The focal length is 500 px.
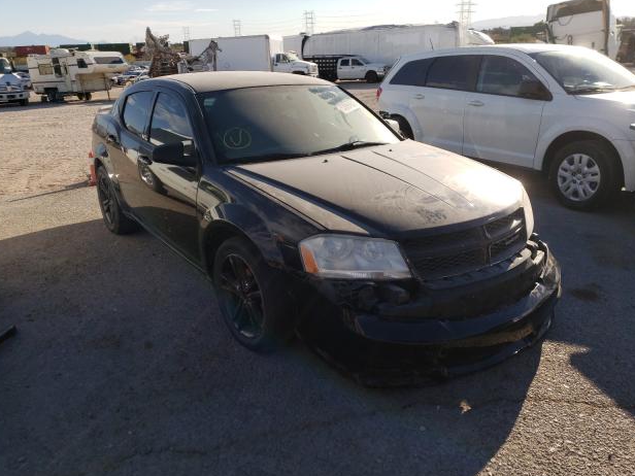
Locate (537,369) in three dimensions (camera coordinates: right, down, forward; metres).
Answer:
(1.27, 0.76, 2.90)

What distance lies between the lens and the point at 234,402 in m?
2.73

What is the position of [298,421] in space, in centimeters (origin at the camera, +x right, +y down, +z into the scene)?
(-10, 94, 257)

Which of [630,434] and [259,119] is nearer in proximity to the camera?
[630,434]

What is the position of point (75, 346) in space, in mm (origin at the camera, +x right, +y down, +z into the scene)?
(-1602, 721, 3331)

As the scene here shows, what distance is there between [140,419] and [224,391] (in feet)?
1.49

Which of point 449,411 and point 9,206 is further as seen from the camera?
point 9,206

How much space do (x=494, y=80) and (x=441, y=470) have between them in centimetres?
540

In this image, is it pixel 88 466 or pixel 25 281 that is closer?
pixel 88 466

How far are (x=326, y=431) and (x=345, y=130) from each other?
2.22 metres

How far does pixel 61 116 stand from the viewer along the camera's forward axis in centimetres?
1941

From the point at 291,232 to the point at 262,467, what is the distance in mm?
1131

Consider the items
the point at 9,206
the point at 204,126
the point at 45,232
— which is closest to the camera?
the point at 204,126

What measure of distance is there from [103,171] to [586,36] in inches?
642

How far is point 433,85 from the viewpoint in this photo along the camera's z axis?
7.08 metres

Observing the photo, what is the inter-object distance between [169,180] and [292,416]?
1.98m

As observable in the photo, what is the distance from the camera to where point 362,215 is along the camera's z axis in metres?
2.58

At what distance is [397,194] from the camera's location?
2.80 m

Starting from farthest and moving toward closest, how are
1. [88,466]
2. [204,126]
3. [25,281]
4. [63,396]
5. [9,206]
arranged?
[9,206] > [25,281] > [204,126] > [63,396] > [88,466]

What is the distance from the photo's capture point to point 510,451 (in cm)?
233

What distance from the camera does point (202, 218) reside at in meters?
3.27

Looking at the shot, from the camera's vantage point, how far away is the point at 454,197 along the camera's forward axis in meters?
2.77

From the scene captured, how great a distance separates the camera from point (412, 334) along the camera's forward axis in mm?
2367
